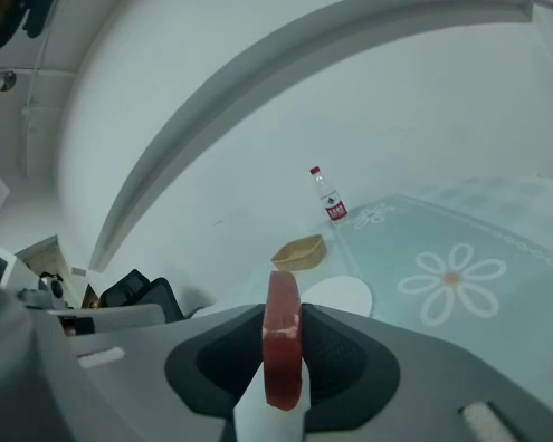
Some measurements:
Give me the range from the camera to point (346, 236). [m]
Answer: around 0.49 m
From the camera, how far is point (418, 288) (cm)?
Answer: around 19 cm
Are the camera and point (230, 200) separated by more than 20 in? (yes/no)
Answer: yes
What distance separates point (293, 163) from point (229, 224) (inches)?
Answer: around 18 in
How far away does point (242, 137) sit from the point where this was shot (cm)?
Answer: around 73 cm
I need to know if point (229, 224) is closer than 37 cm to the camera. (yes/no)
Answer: no
